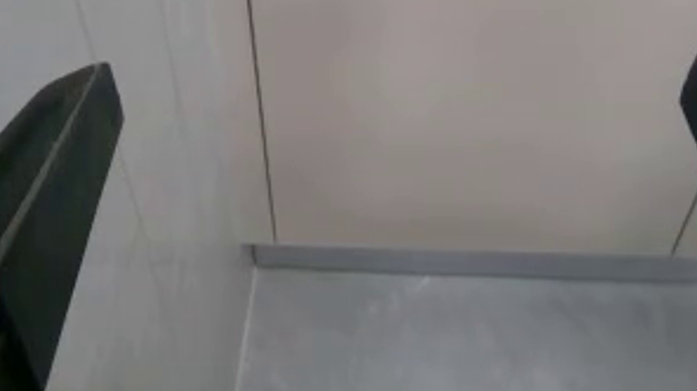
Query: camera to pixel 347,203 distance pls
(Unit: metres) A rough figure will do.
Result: 0.76m.
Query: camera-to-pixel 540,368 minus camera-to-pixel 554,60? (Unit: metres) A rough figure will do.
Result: 0.19m.
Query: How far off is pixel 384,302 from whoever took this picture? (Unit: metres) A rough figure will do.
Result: 0.85m.
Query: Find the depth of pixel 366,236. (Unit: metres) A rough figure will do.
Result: 0.80m.
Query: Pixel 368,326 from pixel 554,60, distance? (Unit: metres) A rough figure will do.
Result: 0.36m.
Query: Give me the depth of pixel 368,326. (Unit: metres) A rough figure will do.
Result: 0.83m.
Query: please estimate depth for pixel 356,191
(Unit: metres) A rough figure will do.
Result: 0.75m.
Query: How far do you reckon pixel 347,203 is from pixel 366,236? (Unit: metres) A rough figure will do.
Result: 0.05m.
